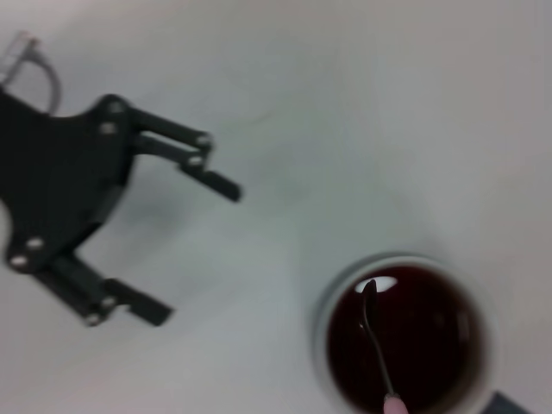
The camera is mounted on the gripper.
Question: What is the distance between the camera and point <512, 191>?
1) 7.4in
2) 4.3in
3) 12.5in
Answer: 3

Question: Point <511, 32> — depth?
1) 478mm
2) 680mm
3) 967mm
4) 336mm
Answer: 4

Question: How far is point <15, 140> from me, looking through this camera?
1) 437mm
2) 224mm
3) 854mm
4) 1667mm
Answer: 2

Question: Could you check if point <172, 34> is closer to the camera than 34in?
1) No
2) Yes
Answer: 2

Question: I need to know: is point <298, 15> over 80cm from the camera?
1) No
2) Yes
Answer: 1

